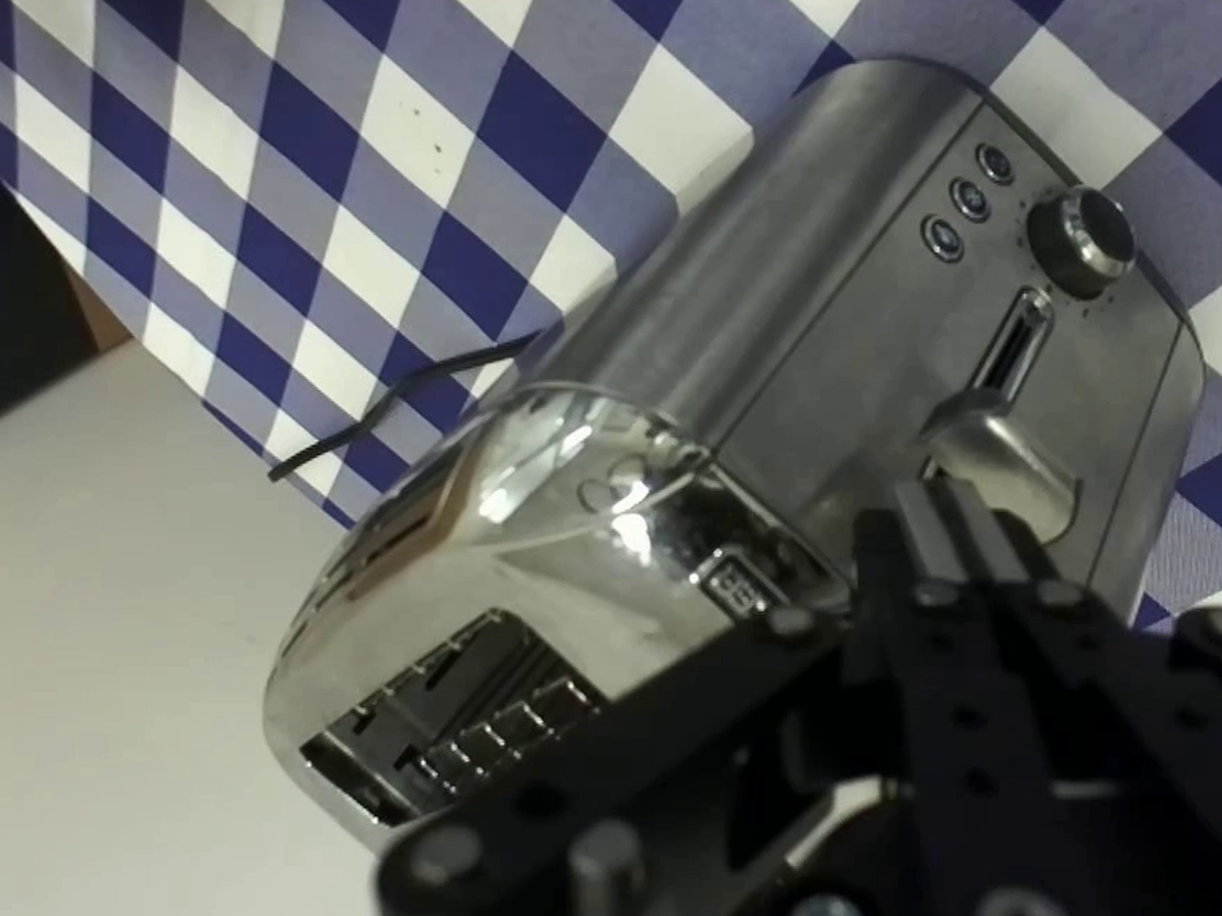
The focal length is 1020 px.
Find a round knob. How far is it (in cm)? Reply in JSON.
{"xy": [1082, 241], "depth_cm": 25.7}
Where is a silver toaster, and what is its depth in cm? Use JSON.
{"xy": [813, 310], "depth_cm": 21.3}
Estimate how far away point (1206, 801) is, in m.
0.09
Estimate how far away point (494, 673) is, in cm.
29.6
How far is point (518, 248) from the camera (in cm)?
41.5
